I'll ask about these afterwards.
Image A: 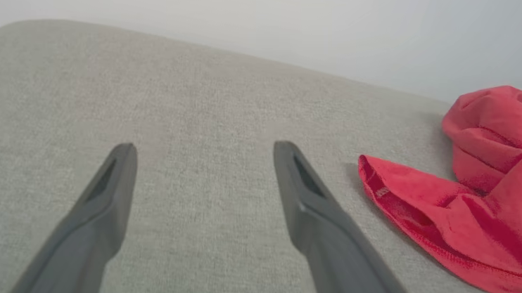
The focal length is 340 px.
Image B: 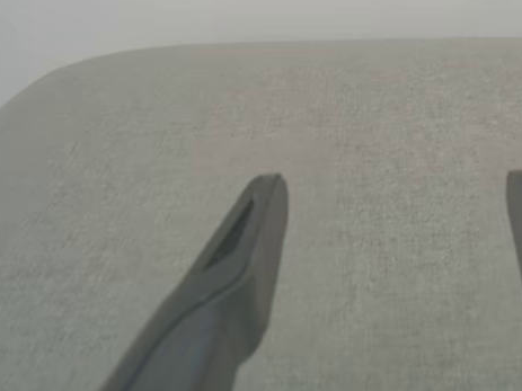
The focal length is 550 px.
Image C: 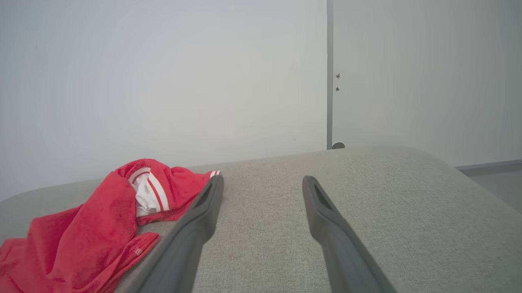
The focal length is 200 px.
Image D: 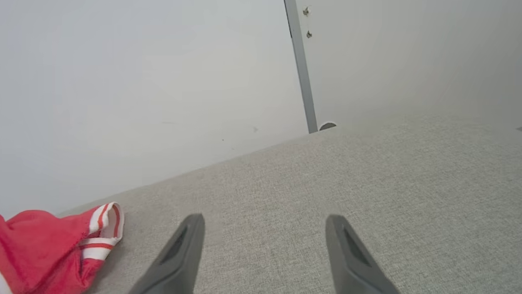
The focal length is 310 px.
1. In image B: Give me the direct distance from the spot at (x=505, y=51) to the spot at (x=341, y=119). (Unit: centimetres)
Approximately 16.3 centimeters.
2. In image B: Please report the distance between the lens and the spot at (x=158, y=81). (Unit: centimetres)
Approximately 43.7 centimeters.
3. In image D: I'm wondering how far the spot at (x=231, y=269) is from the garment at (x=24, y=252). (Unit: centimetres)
That's roughly 15.2 centimeters.
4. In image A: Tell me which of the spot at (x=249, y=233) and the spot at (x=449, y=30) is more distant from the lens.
The spot at (x=449, y=30), I'd say.
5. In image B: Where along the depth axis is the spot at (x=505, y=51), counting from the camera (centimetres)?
It's 40.3 centimeters away.
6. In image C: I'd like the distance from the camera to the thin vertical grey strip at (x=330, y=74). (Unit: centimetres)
That's 58.7 centimeters.
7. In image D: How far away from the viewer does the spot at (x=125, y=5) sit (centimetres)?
The spot at (x=125, y=5) sits about 51.1 centimeters away.
